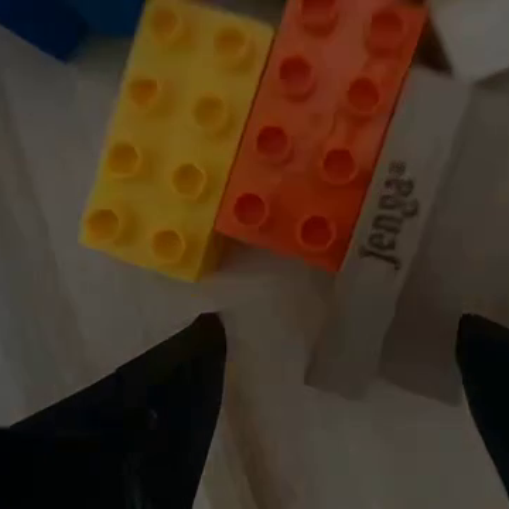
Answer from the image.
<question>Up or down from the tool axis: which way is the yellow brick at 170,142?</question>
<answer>Up.</answer>
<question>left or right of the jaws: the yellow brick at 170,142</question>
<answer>left</answer>
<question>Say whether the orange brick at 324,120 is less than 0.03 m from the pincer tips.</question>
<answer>Nope.</answer>
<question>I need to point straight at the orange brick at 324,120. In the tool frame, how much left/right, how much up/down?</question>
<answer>0.006 m to the left, then 0.049 m up.</answer>
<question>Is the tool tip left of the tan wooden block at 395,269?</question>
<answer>Yep.</answer>
